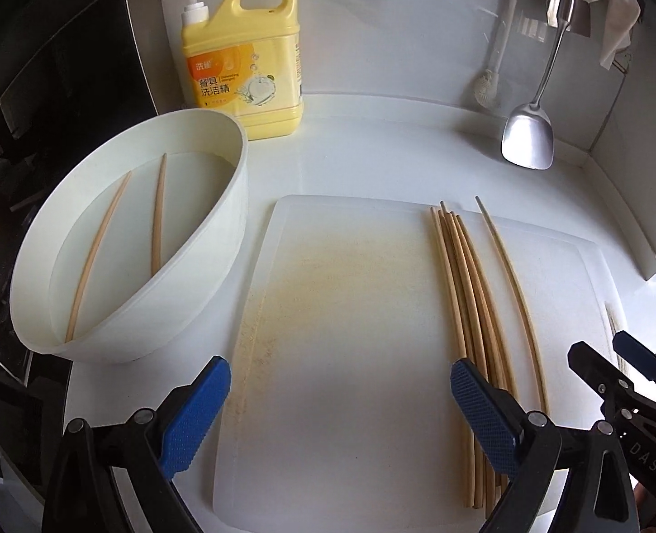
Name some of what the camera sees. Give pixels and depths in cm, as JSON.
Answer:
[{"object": "bundled chopsticks", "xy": [465, 287], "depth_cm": 19.1}, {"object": "spatula", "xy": [528, 134], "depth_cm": 27.9}]

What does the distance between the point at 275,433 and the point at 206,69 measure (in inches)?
14.36

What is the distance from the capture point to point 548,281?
0.20m

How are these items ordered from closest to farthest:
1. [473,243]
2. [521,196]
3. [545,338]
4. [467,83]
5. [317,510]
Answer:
[317,510] < [545,338] < [473,243] < [521,196] < [467,83]

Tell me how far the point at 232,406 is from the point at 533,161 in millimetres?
461

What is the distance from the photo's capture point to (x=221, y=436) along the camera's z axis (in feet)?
0.47

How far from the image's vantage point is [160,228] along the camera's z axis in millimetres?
225

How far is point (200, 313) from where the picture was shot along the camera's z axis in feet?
0.66

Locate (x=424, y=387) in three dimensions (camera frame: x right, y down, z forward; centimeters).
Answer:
(6.2, 7.7, 15.8)

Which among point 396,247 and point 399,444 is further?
point 396,247

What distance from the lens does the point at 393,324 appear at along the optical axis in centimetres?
18.3

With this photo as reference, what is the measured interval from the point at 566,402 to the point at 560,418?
0.02 metres

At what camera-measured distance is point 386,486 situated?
0.12m

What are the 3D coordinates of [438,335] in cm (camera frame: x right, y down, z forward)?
(7.6, 4.7, 17.7)

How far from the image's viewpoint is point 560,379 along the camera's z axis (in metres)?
0.15

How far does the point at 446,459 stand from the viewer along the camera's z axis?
0.426 ft

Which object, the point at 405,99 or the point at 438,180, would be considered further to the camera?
the point at 405,99

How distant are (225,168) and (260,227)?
86 mm
